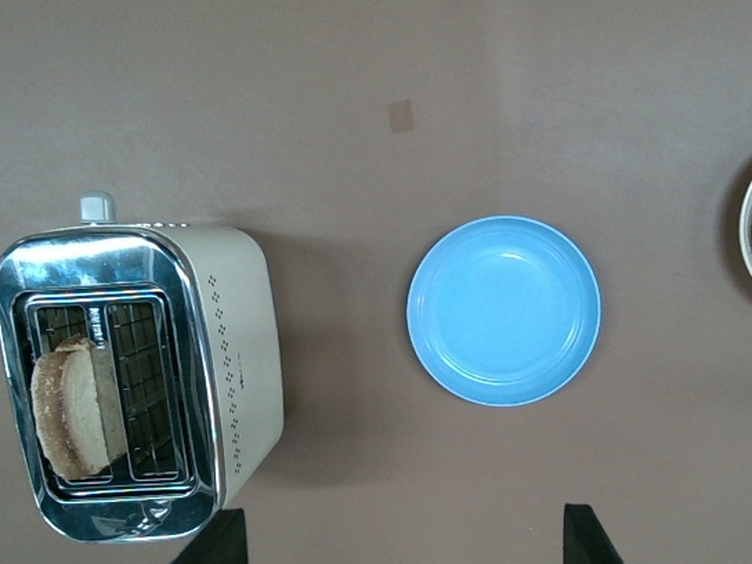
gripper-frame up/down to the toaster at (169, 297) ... 5.4 cm up.
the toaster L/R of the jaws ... Left.
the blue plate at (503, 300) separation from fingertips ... 41.5 cm.
